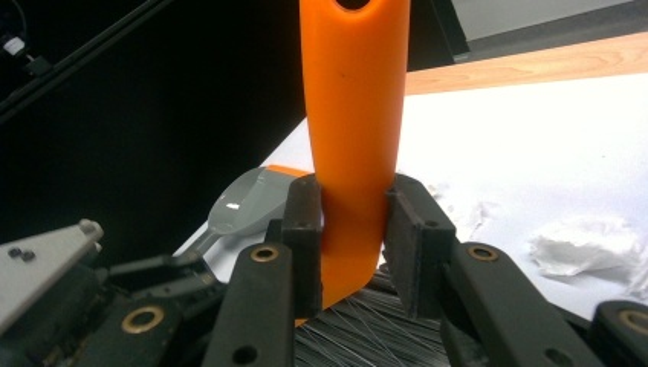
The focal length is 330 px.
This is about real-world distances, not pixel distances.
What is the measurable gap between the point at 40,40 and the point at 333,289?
982 millimetres

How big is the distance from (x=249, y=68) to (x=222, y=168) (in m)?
0.309

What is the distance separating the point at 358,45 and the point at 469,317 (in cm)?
6.3

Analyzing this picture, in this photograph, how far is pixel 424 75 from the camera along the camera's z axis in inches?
21.10

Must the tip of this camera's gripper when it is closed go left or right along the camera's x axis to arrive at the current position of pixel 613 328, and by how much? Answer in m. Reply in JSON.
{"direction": "right", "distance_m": 0.039}

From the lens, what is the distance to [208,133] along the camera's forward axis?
3.047 feet

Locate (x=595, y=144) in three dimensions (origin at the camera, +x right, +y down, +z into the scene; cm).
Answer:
(20.9, -3.0, 25.3)

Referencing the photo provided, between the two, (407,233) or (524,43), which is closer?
(407,233)

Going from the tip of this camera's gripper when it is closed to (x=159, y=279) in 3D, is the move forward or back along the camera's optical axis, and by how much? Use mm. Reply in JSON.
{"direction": "forward", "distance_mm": 84}

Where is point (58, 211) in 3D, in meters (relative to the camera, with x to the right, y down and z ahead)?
(-0.596, 0.065, 0.742)

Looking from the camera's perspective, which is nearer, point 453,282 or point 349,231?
point 453,282

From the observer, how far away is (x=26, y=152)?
28.06 inches

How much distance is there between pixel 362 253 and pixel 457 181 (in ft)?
0.773

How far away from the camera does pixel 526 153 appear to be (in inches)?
11.20

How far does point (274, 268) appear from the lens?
67 mm

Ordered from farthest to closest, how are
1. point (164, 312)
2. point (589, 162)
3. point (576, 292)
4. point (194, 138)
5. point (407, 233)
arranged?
point (194, 138)
point (589, 162)
point (576, 292)
point (407, 233)
point (164, 312)

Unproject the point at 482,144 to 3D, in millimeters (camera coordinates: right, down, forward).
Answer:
(155, -38, 324)

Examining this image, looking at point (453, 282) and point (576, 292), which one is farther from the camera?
point (576, 292)

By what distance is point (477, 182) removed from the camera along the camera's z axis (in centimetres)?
29.3

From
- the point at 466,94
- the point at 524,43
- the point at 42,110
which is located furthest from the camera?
the point at 524,43

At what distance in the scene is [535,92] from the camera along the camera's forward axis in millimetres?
331

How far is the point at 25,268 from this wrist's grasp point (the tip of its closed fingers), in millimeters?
155

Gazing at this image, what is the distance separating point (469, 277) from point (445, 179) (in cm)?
26.9

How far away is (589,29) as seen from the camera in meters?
1.305

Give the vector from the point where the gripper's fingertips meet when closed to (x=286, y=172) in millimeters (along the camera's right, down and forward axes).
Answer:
(-66, -24, 404)

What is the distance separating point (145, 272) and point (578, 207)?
284 mm

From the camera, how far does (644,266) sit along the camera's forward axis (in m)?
0.182
